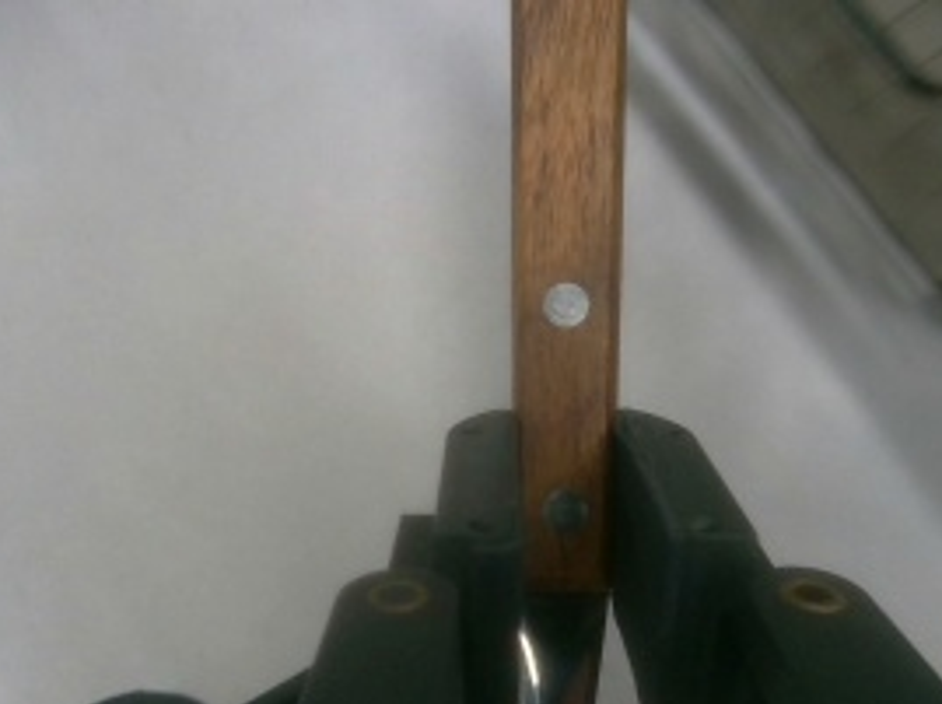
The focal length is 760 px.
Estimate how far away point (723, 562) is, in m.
0.070
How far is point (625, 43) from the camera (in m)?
0.084
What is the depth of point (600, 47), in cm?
8.3
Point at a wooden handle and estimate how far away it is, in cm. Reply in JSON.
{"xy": [576, 481], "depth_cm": 8.7}
